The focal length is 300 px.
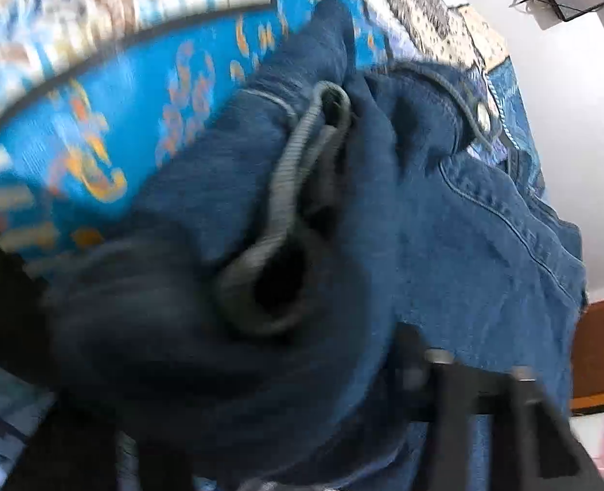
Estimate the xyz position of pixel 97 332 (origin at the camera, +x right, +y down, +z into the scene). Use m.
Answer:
(-0.047, 0.021, 0.055)

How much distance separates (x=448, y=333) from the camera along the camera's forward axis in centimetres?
14.7

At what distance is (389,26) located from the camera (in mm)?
206

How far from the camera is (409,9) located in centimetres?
25.6

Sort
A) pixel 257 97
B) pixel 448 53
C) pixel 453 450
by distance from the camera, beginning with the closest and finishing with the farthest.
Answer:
pixel 453 450 → pixel 257 97 → pixel 448 53

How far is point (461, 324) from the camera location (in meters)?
0.153

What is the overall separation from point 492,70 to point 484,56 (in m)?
0.031

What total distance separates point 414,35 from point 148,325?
1.126ft

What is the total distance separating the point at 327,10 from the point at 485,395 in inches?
7.61

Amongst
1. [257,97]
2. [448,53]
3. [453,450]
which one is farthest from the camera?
[448,53]

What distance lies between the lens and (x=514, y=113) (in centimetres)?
44.6

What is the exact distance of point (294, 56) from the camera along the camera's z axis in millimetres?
110

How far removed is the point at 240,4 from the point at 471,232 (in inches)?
7.11

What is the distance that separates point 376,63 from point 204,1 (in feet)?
0.494

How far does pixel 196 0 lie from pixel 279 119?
0.053 meters

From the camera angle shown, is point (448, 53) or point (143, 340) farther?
point (448, 53)

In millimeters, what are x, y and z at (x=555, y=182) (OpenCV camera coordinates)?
(1373, -305, 1149)

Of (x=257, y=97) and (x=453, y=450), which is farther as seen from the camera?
(x=257, y=97)

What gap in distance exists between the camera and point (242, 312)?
0.076m

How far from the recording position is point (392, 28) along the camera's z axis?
211mm

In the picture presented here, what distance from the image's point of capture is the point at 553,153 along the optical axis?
1052 millimetres

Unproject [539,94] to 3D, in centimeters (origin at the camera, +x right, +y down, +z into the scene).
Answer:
(108.6, -65.6, 90.0)

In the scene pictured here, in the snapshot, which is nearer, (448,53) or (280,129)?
(280,129)
